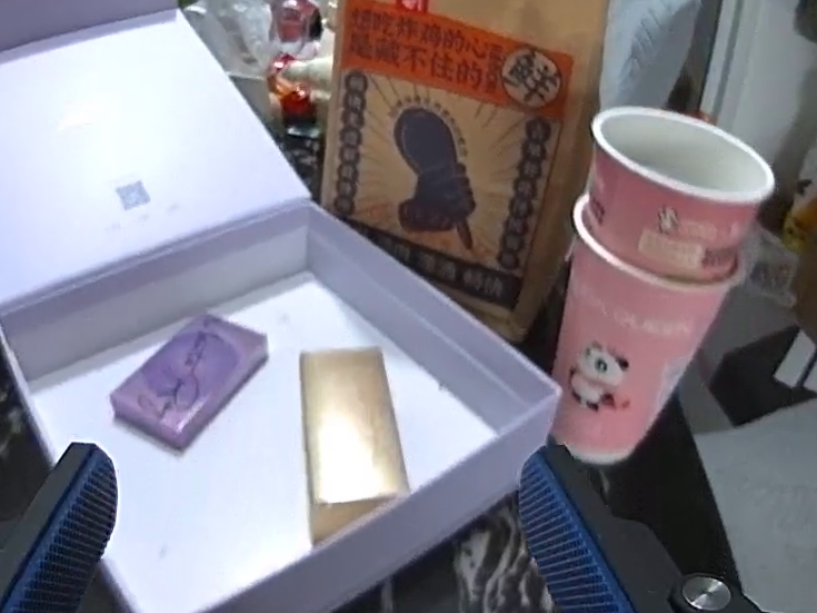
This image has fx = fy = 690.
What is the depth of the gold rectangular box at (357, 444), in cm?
31.6
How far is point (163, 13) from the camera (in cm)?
52.0
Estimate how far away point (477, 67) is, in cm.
34.9
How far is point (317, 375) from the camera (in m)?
0.342
